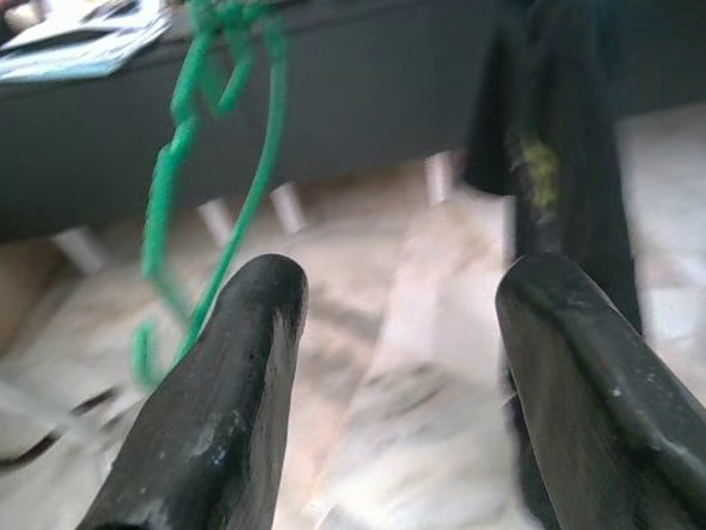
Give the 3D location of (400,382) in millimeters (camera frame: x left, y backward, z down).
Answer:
(-88, -886, 217)

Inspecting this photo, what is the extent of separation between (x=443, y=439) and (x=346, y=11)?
2.462ft

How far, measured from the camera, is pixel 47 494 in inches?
33.64

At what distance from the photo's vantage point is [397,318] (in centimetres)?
99.1

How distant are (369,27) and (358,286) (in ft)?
1.71

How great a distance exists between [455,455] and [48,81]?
983mm

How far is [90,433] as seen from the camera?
0.92m

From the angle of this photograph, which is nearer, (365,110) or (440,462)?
(440,462)

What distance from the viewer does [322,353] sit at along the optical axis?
3.170 feet

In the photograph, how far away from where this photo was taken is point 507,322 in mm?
100

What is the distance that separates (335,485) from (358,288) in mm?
422

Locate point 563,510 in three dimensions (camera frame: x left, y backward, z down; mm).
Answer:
(-35, -78, 40)

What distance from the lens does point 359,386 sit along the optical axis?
0.90m

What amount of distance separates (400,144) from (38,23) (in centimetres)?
72.9

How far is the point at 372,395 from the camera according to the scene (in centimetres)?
88.0

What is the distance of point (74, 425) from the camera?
3.058 ft

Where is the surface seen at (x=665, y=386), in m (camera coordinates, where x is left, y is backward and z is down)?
(-0.040, -0.061, 0.016)

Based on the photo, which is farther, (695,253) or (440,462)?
(695,253)

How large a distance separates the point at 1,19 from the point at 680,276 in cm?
146.7

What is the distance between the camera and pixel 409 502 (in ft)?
2.44
